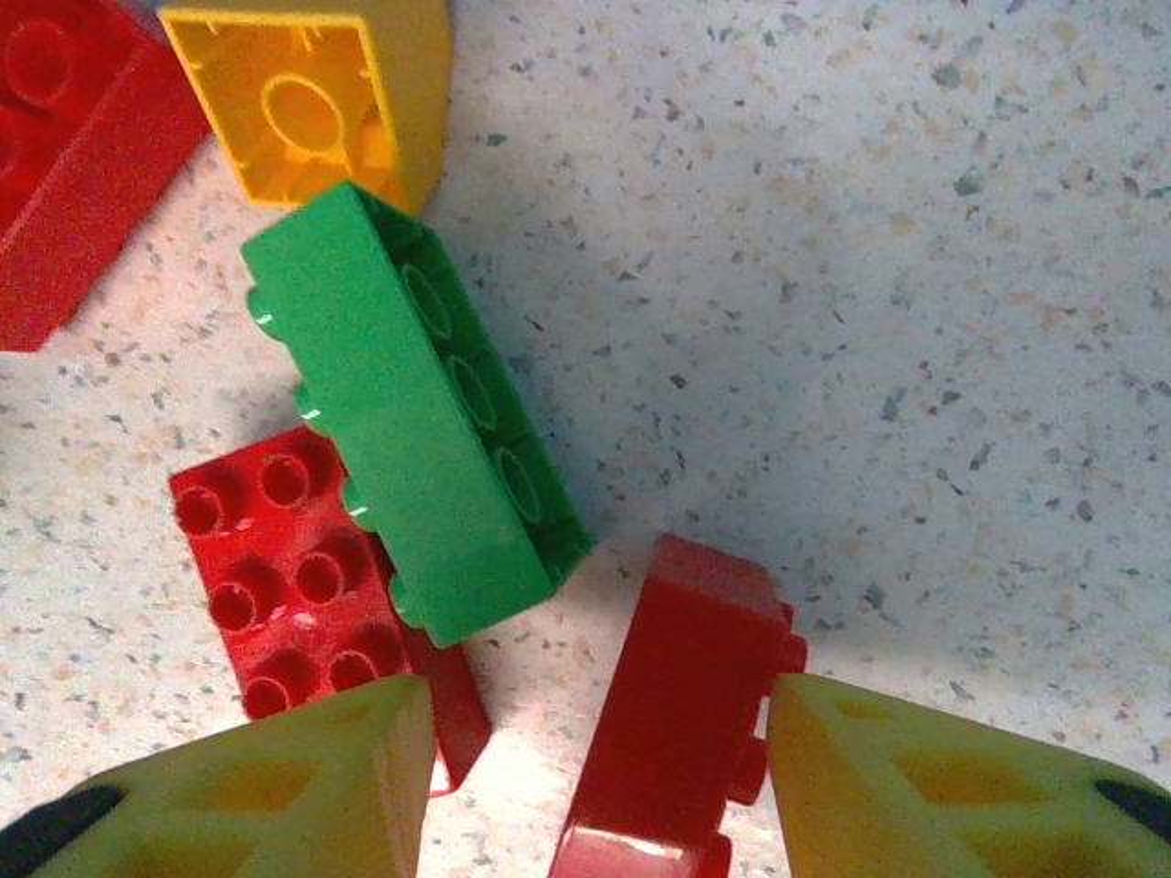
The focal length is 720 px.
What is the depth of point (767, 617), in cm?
9.2
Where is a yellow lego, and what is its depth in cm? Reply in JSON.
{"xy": [313, 94], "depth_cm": 11.1}
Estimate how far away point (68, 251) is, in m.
0.124
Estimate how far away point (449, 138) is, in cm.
12.5
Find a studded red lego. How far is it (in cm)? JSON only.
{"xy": [295, 586], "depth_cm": 11.1}
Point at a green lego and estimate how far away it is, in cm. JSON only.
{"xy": [423, 412], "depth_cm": 9.7}
